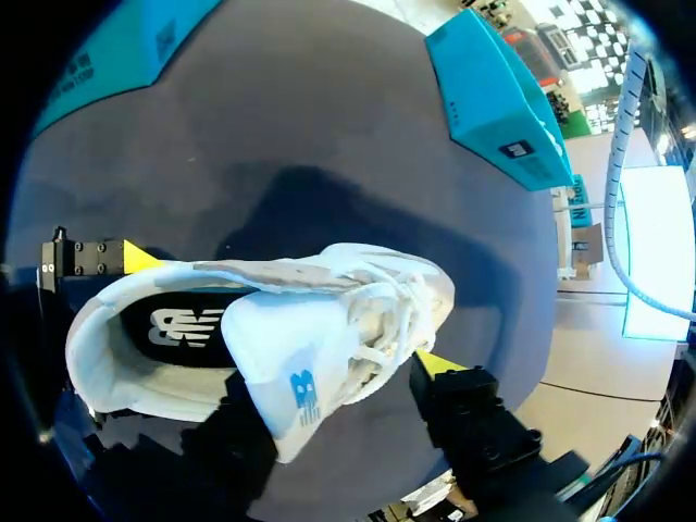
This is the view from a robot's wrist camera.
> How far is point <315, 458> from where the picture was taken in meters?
Maybe 0.192 meters.
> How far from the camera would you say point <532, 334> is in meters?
Roughly 0.479 meters.
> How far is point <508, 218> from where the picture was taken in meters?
I'd say 0.384 meters.
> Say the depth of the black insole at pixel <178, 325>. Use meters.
The depth is 0.108 meters.
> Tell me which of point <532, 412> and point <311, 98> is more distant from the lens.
I'd go with point <532, 412>.
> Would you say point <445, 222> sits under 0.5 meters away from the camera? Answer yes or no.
yes
